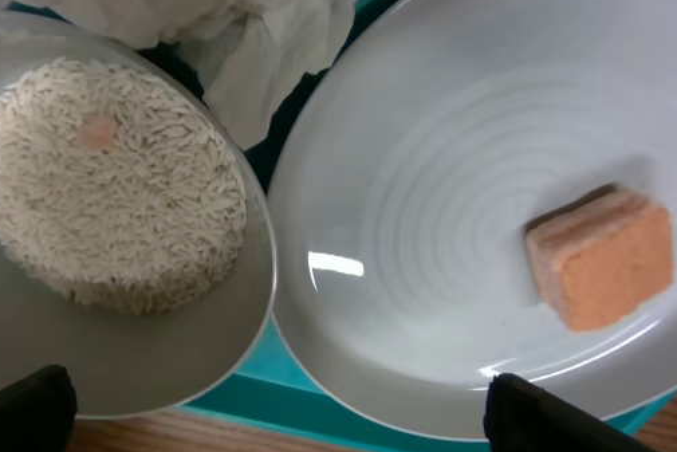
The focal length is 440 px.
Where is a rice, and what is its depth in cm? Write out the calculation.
Pixel: (102, 179)
Endpoints: (6, 88), (207, 289)
Size in pixels = √((207 - 6)² + (289 - 88)²) = 284 px
True size ≈ 9.1 cm
Depth = focal length × true size / size in pixels = 440 × 9.1 / 284 = 14.1 cm
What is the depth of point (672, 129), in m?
0.139
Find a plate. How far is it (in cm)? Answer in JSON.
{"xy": [504, 101], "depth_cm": 13.5}
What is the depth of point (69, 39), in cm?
11.2
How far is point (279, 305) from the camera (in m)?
0.156
